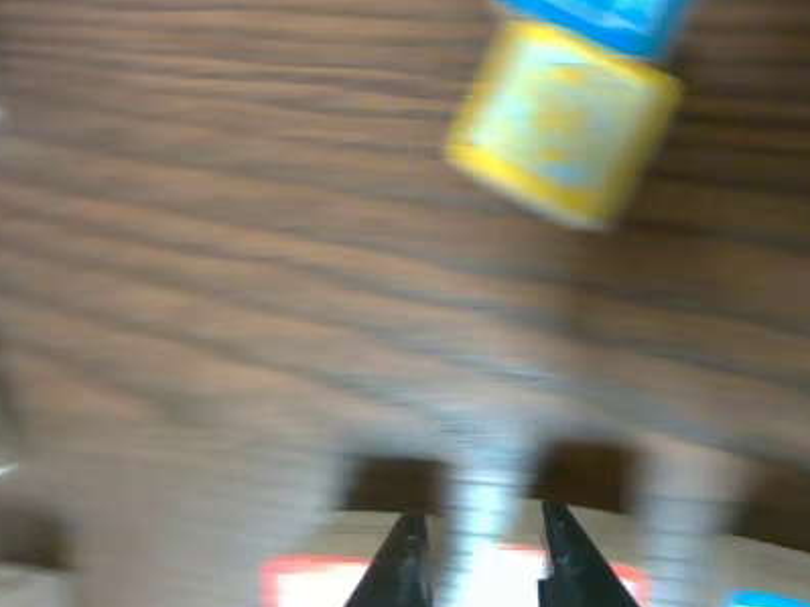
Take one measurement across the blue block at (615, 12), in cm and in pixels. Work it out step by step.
Actual size ≈ 3.3 cm
Opposite edges: (510, 12), (687, 12)
Size in the image = 687 − 510 = 177 px
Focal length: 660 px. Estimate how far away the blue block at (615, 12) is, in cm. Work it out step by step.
Depth = focal length × actual size / size in the image = 660 × 3.3 / 177 = 12.3 cm
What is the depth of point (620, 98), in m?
0.12
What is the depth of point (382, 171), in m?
0.16
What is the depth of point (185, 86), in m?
0.17
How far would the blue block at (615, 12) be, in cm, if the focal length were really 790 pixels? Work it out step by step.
Depth = focal length × actual size / size in the image = 790 × 3.3 / 177 = 14.7 cm
